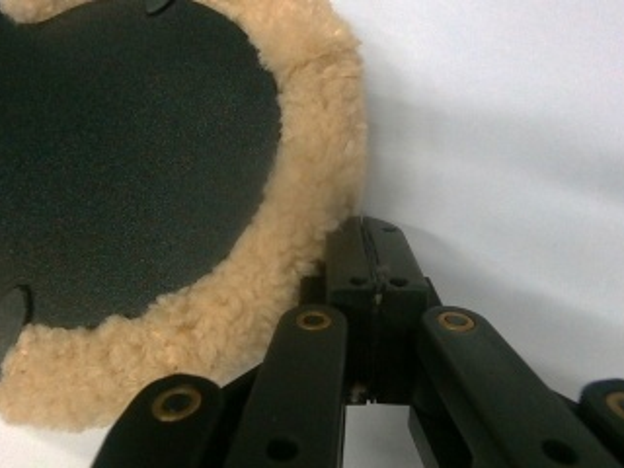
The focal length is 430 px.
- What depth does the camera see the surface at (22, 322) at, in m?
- 0.125 metres
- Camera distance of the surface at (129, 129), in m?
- 0.129 metres
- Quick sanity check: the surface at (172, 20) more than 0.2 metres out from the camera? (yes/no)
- no
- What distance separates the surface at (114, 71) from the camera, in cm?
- 13.5 centimetres
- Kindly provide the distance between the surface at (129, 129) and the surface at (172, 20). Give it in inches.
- 1.5 inches
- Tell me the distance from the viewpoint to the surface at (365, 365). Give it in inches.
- 3.1 inches
